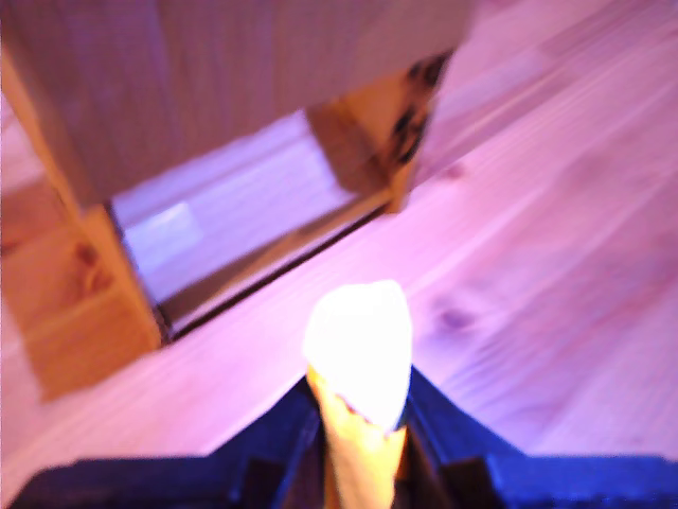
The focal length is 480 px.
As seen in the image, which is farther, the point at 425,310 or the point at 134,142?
the point at 425,310

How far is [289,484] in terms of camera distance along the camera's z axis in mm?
71

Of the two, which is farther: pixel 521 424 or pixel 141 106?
pixel 521 424

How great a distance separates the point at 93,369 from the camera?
23.6cm

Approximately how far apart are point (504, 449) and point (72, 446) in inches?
8.15

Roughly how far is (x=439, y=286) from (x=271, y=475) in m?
0.232

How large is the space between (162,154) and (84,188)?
0.99 inches

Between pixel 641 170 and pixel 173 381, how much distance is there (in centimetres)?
36.5

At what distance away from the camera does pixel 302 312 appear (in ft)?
0.873

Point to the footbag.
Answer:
(360, 366)

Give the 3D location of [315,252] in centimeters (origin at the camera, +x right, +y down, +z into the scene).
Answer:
(-1.7, -0.4, 29.1)

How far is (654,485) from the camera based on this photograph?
0.054 meters

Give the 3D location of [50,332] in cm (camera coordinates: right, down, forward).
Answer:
(-14.9, 3.8, 24.6)

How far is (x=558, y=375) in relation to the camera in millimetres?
261

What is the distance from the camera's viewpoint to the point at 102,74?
126mm

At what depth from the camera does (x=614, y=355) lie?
0.272 meters

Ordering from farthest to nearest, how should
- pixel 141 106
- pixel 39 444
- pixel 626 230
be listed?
pixel 626 230 > pixel 39 444 > pixel 141 106

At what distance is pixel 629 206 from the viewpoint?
345mm
